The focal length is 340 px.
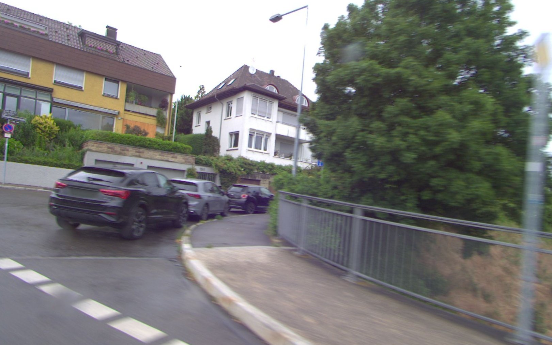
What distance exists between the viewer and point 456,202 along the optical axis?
827 cm

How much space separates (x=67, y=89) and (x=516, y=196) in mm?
27189

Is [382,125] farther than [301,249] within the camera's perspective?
Yes

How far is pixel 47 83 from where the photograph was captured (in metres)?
23.5

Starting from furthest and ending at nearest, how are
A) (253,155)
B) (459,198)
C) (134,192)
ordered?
(253,155)
(459,198)
(134,192)

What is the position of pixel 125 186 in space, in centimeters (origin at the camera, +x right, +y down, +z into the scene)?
(-319, 29, 700)

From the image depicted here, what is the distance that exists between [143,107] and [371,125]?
23109 mm

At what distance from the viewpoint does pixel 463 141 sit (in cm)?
788

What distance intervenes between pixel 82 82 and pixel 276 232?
22.8 m

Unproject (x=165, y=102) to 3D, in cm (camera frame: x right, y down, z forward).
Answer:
(-947, -570, 2856)

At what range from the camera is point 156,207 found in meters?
8.18

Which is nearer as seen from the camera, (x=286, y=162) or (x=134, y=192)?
(x=134, y=192)

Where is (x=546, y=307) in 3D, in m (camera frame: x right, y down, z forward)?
(11.65, 5.61, 14.77)

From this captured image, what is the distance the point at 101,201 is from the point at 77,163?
52.5ft

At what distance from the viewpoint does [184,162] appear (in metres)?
23.7

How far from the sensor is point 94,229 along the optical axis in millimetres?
8000

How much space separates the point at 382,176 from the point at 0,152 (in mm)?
20771

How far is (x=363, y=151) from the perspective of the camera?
9177 mm

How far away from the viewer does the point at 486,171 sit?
869 centimetres

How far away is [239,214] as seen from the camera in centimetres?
1640

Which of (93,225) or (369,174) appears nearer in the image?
(93,225)

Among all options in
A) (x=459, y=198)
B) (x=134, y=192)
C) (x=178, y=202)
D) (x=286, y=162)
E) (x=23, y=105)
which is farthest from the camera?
(x=286, y=162)

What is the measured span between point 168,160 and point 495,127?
62.5 feet
